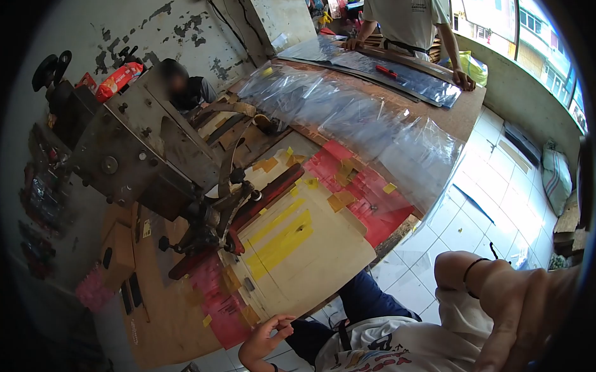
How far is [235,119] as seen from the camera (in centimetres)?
81.7

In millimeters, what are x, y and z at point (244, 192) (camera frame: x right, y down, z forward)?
(-114, 14, 405)

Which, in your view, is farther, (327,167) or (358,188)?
(327,167)

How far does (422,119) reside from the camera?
1.559 ft

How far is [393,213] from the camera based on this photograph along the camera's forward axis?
1.319 ft

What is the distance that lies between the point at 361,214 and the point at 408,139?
248 millimetres

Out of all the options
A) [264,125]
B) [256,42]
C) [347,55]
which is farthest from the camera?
[256,42]

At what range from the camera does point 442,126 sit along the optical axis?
44.6 centimetres

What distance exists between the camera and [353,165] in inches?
19.24

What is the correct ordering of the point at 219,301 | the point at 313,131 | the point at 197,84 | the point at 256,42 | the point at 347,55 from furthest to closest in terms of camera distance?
the point at 256,42
the point at 197,84
the point at 347,55
the point at 313,131
the point at 219,301

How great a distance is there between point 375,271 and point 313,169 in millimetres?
914

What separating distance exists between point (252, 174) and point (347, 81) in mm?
516

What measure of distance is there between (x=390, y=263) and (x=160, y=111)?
1.342m

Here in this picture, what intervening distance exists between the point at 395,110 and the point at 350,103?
0.507 ft

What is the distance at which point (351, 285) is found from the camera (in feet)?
1.706

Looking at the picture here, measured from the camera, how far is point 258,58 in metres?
1.350

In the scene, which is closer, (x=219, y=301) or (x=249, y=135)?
(x=219, y=301)

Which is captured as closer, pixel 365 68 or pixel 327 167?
pixel 327 167

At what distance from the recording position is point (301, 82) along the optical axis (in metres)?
0.729

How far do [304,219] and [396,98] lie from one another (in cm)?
50.7

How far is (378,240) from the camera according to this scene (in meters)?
0.388

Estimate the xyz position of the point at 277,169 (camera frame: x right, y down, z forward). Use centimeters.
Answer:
(-6.0, -4.8, 57.3)

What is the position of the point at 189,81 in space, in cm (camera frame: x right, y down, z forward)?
(-67.0, -64.6, 93.6)
